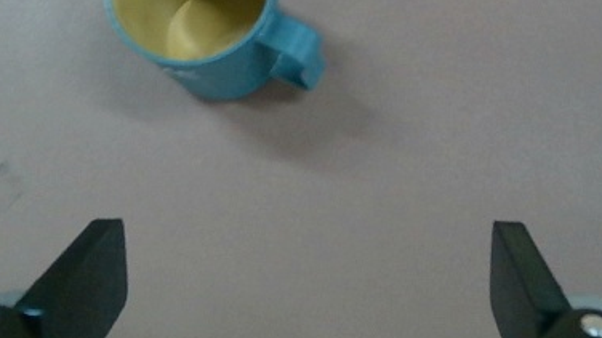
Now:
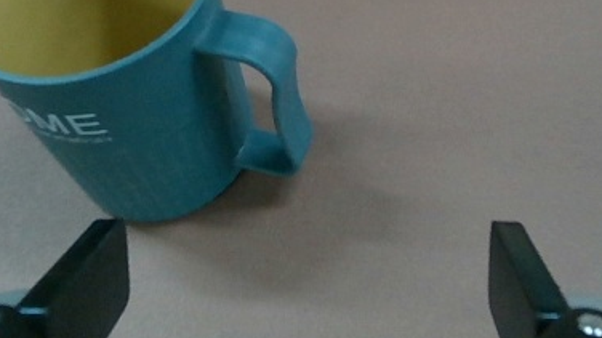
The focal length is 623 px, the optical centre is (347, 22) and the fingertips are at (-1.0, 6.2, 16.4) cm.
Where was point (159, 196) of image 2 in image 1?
[219, 90]
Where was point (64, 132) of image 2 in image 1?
[172, 73]
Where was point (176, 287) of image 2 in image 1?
[224, 144]
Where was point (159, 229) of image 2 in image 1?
[217, 104]
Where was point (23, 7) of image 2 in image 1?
out of view
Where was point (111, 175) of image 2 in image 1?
[193, 83]
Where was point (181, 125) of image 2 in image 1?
[241, 71]
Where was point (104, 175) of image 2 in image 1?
[189, 84]
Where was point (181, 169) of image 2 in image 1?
[236, 84]
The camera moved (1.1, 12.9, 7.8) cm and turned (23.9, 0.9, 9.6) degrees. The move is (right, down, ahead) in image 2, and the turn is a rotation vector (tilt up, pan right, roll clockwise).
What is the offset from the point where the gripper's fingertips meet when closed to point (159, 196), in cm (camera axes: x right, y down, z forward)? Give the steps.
Match in image 1: (219, 90)
Lens distortion: small
Without the rotation = (219, 90) rotated by (-23.9, -0.9, -9.6) degrees = (227, 410)
Parallax in y = 410 − 196 = 214 px
Pixels from centre = 410 − 22 = 388 px
Depth = (focal length × move down − pixels from centre × move ahead) ÷ parallax = (623 × 12.9 − 388 × 7.8) ÷ 214 = (8036.7 − 3026.4) ÷ 214 = 5010.3 ÷ 214 = 23.4 cm
Right of the camera = (x − centre x) × depth ÷ focal length = (159 − 347) × 23.4 ÷ 623 = -7.1 cm
Down from the camera = (y − centre y) × depth ÷ focal length = (196 − 22) × 23.4 ÷ 623 = 6.5 cm
Offset = (right, down, depth) − fingertips = (-7.1, 6.5, 23.4) − (-1.0, 6.2, 16.4) = (-6.1, 0.3, 7.0) cm
Is that point where the fingertips would close? no
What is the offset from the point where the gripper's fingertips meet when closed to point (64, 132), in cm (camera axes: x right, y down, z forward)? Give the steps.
Match in image 1: (172, 73)
Lens distortion: small
Without the rotation = (172, 73) rotated by (-23.9, -0.9, -9.6) degrees = (172, 397)
Parallax in y = 397 − 132 = 265 px
Pixels from centre = 397 − 22 = 375 px
Depth = (focal length × move down − pixels from centre × move ahead) ÷ parallax = (623 × 12.9 − 375 × 7.8) ÷ 265 = (8036.7 − 2925) ÷ 265 = 5111.7 ÷ 265 = 19.3 cm
Right of the camera = (x − centre x) × depth ÷ focal length = (64 − 347) × 19.3 ÷ 623 = -8.8 cm
Down from the camera = (y − centre y) × depth ÷ focal length = (132 − 22) × 19.3 ÷ 623 = 3.4 cm
Offset = (right, down, depth) − fingertips = (-8.8, 3.4, 19.3) − (-1.0, 6.2, 16.4) = (-7.8, -2.8, 2.9) cm
Is that point where the fingertips would close? no
